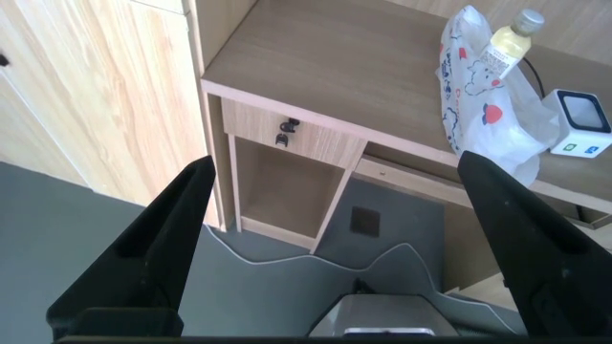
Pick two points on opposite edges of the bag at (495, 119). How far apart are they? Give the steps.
Actual size ≈ 29.2 cm
Endpoints: (440, 45), (536, 174)
Size in the image = √((536 - 440)² + (174 - 45)²) = 161 px
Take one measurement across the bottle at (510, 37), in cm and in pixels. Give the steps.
Actual size ≈ 6.0 cm
Endpoints: (500, 28), (526, 52)
Size in the image = √((526 - 500)² + (52 - 28)²) = 35 px
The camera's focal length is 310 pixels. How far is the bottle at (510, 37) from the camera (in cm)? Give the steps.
Depth = focal length × actual size / size in the image = 310 × 6.0 / 35 = 53.1 cm
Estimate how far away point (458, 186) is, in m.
0.64
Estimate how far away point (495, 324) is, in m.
1.10
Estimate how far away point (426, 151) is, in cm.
54.6
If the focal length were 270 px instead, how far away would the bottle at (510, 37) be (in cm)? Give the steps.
Depth = focal length × actual size / size in the image = 270 × 6.0 / 35 = 46.3 cm
